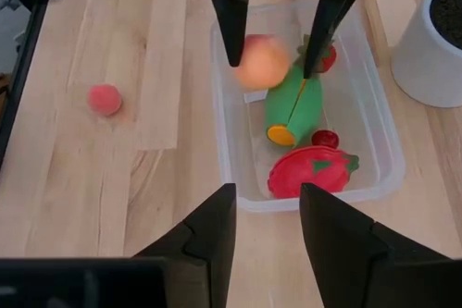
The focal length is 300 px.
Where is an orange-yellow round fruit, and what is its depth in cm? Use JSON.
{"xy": [261, 70], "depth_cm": 25.4}
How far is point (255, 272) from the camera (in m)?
0.257
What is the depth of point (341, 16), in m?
0.204
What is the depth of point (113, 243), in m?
0.277
